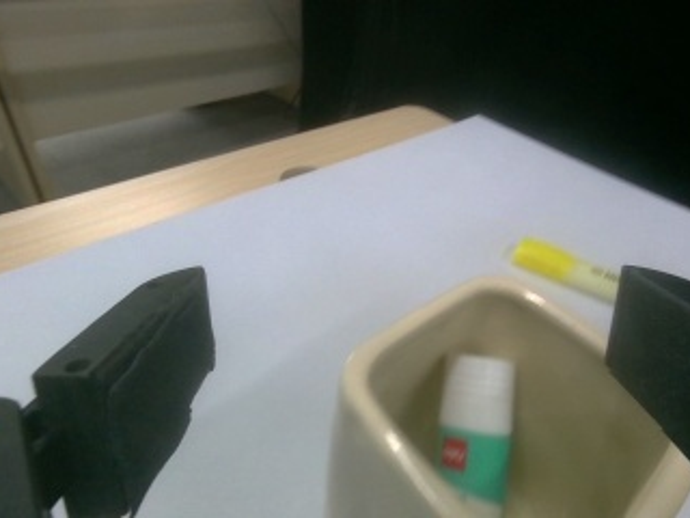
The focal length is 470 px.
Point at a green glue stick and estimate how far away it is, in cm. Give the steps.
Position in the image: (477, 404)
Opposite edges: (441, 434), (510, 437)
Size in the image = √((510 − 441)² + (437 − 434)²) = 69 px
True size ≈ 2.3 cm
Depth = focal length × true size ÷ size in the image = 470 × 2.3 ÷ 69 = 15.7 cm
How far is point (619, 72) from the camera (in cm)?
72.9
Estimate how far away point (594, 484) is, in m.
0.162
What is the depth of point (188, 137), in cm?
182.7
